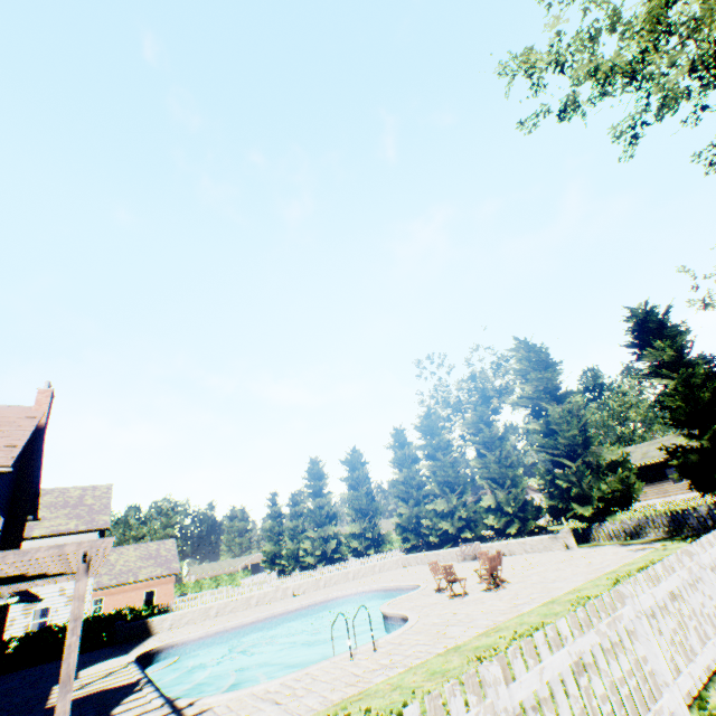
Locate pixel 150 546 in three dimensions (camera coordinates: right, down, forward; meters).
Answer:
(-27.73, 25.19, 47.84)

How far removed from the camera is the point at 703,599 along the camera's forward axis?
17.5 ft

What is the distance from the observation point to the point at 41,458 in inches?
746

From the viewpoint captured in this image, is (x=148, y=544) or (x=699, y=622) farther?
(x=148, y=544)

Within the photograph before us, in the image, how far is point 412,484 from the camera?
33.7 m

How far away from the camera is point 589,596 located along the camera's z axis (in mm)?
9680

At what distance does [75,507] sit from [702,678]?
37.5 meters

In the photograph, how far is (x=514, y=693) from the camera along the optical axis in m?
2.90

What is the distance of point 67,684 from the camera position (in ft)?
15.8

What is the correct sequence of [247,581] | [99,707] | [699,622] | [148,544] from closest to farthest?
[699,622]
[99,707]
[148,544]
[247,581]

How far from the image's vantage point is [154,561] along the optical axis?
45469mm

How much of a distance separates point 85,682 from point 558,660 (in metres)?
15.8

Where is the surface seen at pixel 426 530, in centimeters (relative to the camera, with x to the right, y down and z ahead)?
(565, 1420, 2941)

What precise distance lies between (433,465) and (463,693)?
24423mm

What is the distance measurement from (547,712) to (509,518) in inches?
988

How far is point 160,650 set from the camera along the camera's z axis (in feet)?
52.4

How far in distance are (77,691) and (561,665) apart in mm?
14688

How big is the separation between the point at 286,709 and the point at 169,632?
18108mm

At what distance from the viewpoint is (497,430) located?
28.2 meters

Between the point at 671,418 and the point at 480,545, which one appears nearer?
the point at 671,418

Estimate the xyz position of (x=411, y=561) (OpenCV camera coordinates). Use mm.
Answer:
(4335, 16564, 29203)

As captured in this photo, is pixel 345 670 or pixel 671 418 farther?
pixel 671 418

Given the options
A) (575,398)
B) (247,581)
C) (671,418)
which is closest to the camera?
(671,418)
